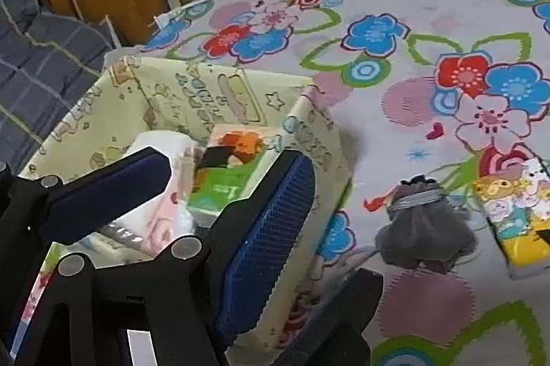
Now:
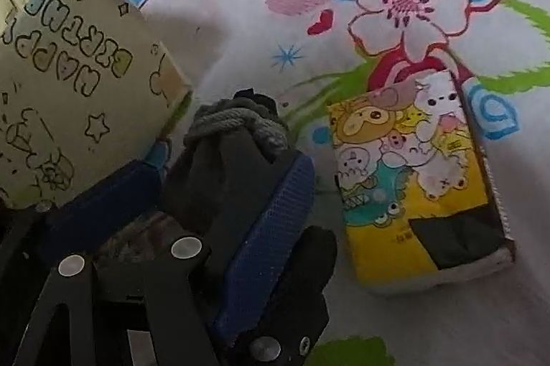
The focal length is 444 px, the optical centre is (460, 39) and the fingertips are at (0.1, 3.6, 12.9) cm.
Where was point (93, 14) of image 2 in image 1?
[317, 131]
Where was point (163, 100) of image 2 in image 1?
[339, 185]
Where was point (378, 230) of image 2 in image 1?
[521, 238]
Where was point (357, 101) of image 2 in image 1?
[492, 177]
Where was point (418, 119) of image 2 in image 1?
[525, 184]
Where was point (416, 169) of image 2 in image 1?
[532, 208]
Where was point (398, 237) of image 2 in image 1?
[532, 239]
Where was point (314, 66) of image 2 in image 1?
[440, 159]
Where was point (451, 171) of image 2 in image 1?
out of view
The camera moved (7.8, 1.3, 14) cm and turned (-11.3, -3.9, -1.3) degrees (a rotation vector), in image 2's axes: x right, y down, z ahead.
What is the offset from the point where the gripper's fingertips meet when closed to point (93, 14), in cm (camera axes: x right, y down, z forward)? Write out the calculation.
Same point in image 1: (317, 131)
Lens distortion: too large to triangulate
Depth ~ 13.5 cm
Right of the camera ~ -15.0 cm
Down from the camera ~ -1.0 cm
Offset = (right, down, depth) - fingertips = (-15.0, -1.0, 13.5) - (0.1, 3.6, 12.9) = (-15.1, -4.6, 0.6) cm
Between the fingers? no
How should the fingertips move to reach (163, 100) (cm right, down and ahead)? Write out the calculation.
Same point in image 1: (339, 185)
Lens distortion: too large to triangulate
Depth ~ 18.0 cm
Right of the camera ~ -14.6 cm
Down from the camera ~ 3.0 cm
Offset = (right, down, depth) - fingertips = (-14.6, 3.0, 18.0) - (0.1, 3.6, 12.9) = (-14.7, -0.6, 5.1) cm
Between the fingers? no
